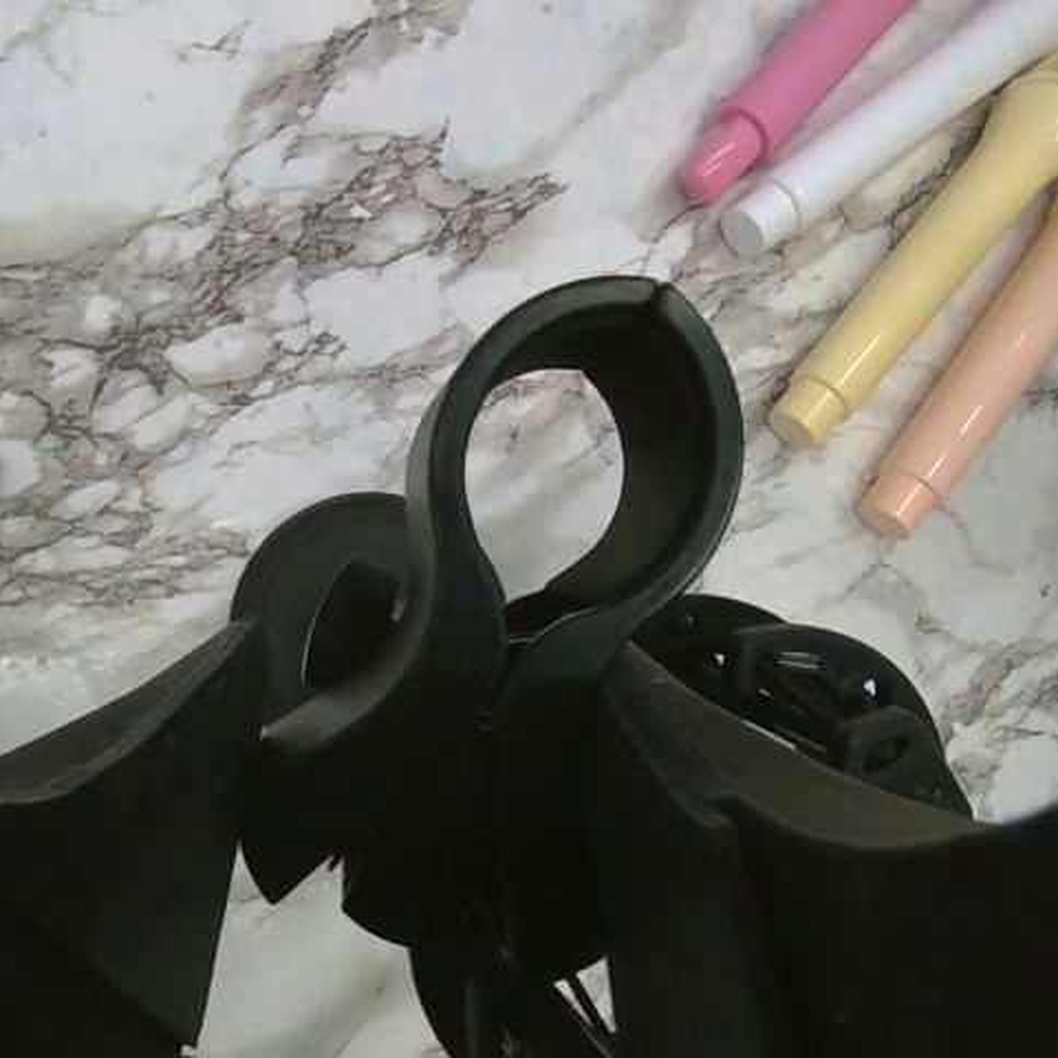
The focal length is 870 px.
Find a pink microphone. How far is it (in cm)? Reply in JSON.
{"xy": [724, 159], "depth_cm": 36.8}
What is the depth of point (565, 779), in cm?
12.7
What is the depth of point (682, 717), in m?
0.10
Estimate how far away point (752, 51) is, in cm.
40.2
